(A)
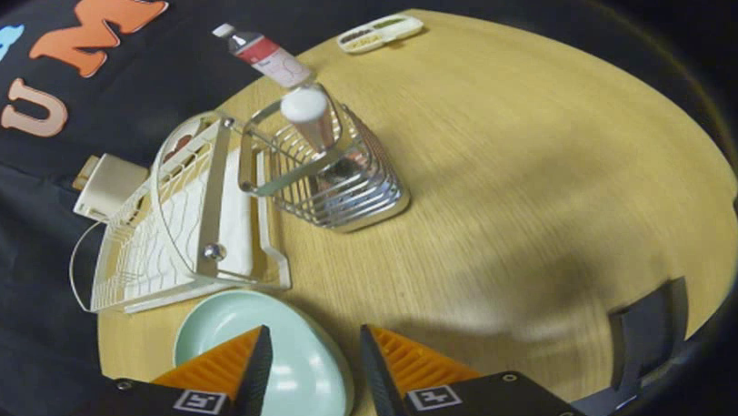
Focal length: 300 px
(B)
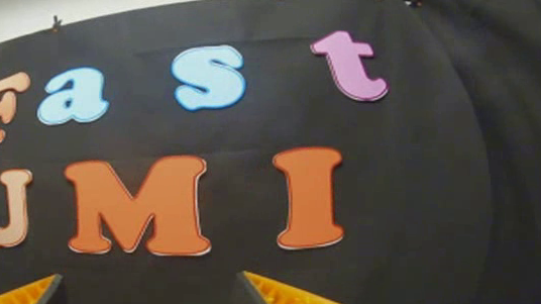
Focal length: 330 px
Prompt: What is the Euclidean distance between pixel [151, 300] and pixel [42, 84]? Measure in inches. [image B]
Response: 28.4 inches.

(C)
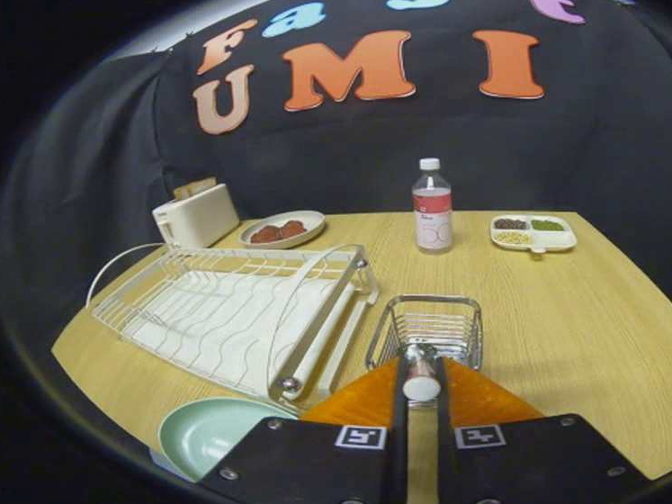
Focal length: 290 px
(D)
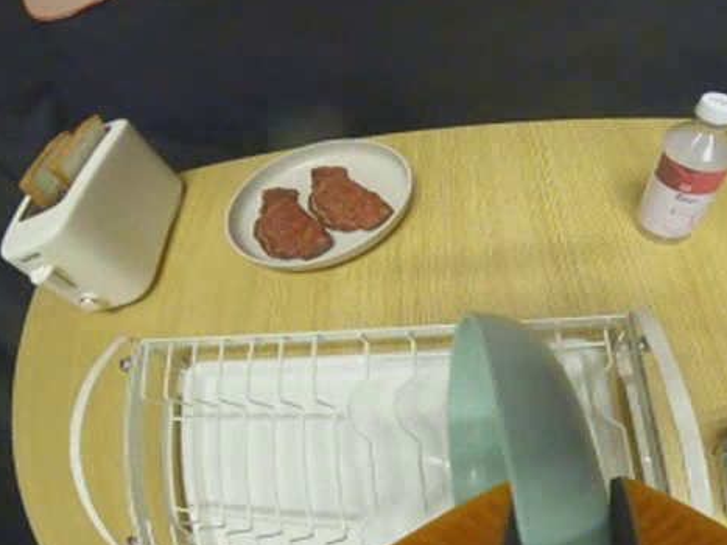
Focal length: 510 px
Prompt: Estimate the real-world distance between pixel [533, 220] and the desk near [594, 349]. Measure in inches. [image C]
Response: 14.1 inches.

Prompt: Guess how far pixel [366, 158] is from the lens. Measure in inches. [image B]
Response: 30.9 inches.

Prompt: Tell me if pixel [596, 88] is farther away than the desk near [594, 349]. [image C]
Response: Yep.

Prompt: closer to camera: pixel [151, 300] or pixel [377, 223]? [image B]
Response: Pixel [151, 300].

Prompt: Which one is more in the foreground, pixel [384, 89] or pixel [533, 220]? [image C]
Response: Pixel [533, 220].

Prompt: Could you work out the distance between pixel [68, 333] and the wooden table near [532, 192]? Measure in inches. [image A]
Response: 53.0 inches.

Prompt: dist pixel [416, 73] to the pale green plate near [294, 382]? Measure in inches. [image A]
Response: 14.9 inches.

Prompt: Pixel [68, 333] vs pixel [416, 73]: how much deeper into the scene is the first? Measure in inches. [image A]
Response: 9.9 inches.

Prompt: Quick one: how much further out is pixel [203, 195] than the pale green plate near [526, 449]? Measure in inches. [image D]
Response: 19.1 inches.

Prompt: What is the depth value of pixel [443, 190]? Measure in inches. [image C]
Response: 16.1 inches.

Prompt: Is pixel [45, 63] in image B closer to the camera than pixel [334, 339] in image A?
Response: Nope.

